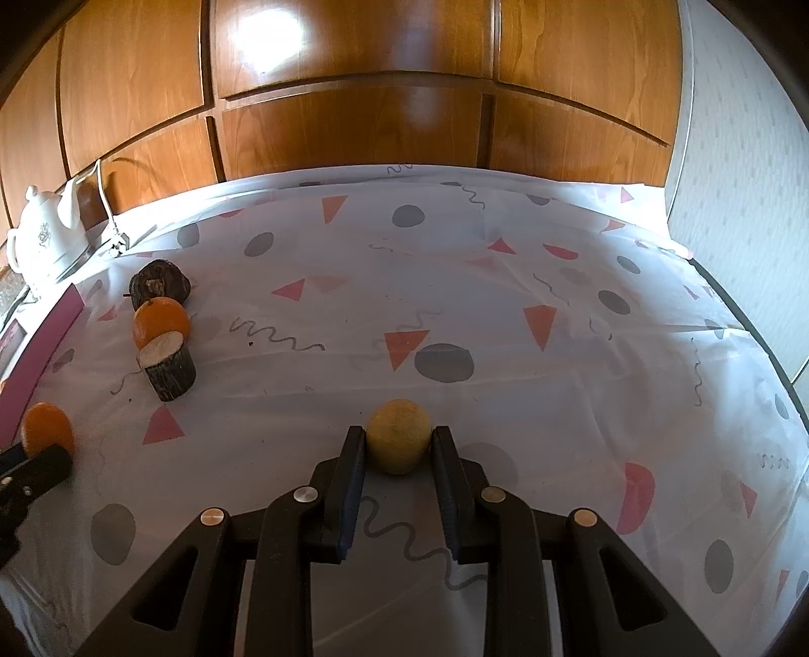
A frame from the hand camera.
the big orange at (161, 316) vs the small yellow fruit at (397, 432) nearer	the small yellow fruit
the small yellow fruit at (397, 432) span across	0.024 m
